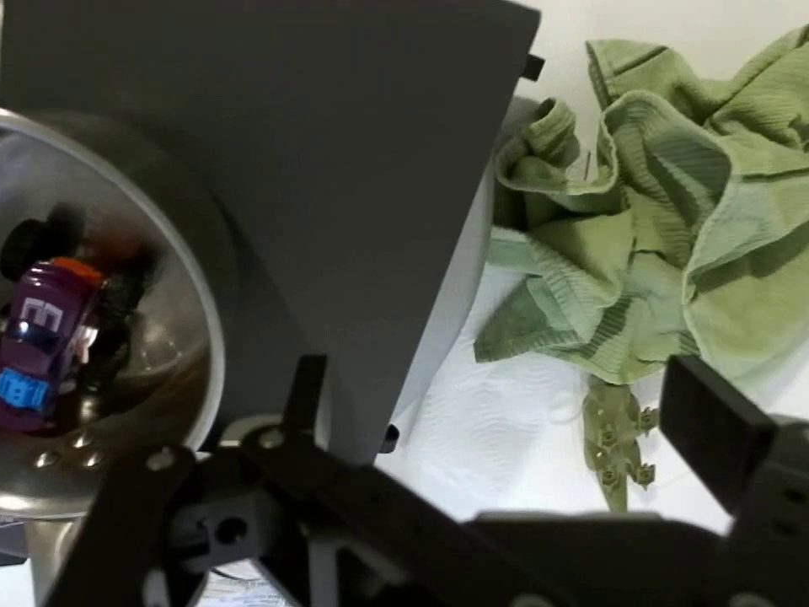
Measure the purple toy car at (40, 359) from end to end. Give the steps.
True size ≈ 7.8 cm
Endpoints: (20, 431), (71, 258)
Size in the image = √((71 - 20)² + (431 - 258)²) = 180 px
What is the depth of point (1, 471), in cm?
25.0
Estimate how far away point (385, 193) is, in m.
0.265
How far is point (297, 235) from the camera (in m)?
0.273
